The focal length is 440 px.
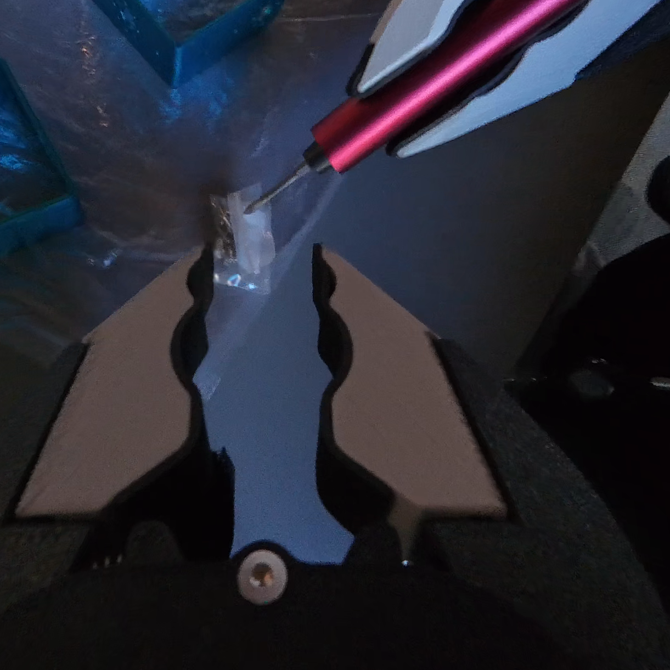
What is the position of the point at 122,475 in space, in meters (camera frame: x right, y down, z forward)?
(-0.033, 0.021, 0.065)

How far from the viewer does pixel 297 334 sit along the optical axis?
187 millimetres

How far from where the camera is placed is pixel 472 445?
7.8 centimetres

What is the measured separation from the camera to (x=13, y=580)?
5.2cm

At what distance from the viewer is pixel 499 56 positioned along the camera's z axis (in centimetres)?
13.9

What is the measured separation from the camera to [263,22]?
0.181m

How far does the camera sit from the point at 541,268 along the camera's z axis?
0.241 meters

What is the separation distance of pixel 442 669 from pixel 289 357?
0.461ft

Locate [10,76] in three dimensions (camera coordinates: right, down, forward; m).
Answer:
(-0.110, -0.087, 0.125)

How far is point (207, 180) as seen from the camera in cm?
17.5

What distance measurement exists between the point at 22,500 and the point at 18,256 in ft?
0.408

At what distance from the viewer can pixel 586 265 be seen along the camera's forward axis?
0.447 meters

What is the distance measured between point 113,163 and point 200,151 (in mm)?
36

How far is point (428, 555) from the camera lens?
0.071 m

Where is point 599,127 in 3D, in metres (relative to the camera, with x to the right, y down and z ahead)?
(0.145, -0.120, 0.265)
